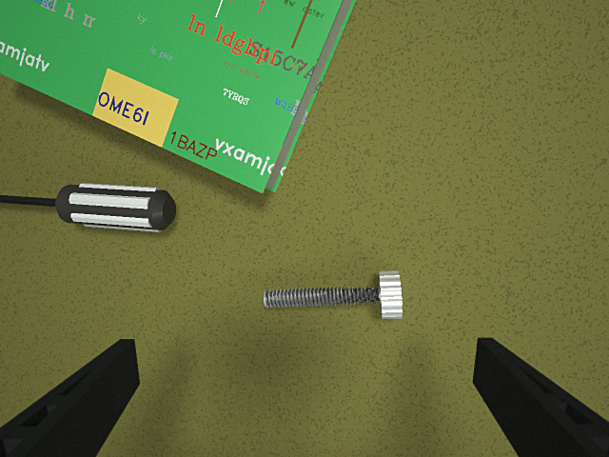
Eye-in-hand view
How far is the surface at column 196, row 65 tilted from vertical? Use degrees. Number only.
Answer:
90
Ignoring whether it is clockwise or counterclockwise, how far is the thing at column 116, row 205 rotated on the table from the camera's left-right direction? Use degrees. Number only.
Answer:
3
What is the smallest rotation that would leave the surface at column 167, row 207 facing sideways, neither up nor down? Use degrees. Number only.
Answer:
1
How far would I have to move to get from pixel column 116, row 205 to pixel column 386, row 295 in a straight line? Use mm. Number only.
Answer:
117
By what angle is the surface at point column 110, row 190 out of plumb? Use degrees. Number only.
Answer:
37
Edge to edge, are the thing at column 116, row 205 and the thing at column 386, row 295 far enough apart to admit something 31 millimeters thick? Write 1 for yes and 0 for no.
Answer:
1
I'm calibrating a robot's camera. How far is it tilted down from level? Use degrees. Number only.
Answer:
79
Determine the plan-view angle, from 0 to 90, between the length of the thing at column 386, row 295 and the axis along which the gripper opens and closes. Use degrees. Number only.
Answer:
4
